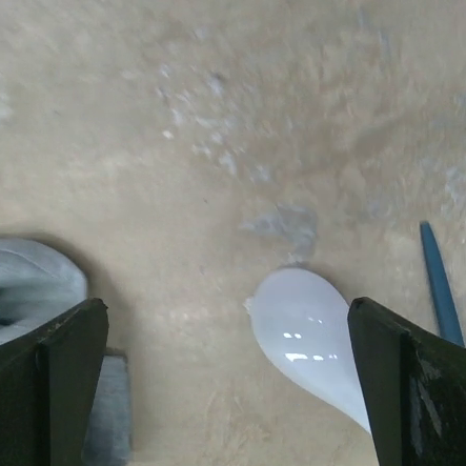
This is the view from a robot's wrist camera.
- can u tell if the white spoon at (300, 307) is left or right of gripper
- Right
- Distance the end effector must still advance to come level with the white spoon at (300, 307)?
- 0.027 m
